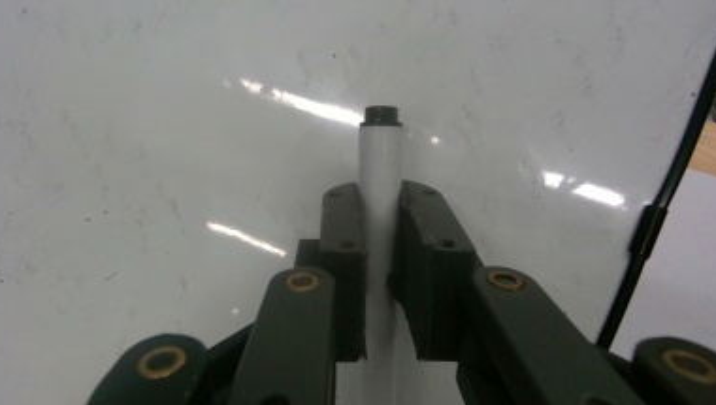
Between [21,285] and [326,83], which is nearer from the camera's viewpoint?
[326,83]

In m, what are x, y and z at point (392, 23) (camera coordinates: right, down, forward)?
(0.010, -0.049, 0.112)

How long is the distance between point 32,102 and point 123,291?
0.074 meters

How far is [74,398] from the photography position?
0.134 metres

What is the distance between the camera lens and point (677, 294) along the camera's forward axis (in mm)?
231

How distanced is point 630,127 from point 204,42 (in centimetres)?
12.0

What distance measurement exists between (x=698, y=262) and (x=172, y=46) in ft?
0.968

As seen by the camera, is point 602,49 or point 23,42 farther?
point 23,42

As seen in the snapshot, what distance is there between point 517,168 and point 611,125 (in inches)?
0.95

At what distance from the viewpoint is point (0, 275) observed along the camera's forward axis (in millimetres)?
140

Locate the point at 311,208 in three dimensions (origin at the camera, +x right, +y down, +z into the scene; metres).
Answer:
(-0.013, 0.002, 0.117)

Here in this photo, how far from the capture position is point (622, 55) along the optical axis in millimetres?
101

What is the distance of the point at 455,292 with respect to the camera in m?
0.073

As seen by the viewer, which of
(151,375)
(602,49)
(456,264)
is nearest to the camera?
(151,375)

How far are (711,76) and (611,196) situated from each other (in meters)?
0.035

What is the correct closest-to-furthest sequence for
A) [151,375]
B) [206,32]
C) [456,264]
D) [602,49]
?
1. [151,375]
2. [456,264]
3. [602,49]
4. [206,32]

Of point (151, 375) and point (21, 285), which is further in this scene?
point (21, 285)

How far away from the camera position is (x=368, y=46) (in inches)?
4.46

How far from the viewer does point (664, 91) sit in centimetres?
9.9

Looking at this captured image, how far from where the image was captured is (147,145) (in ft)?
0.419

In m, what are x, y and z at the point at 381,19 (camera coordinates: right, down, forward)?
(0.006, -0.051, 0.112)

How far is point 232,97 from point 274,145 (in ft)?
0.067

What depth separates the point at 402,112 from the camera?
0.366 feet
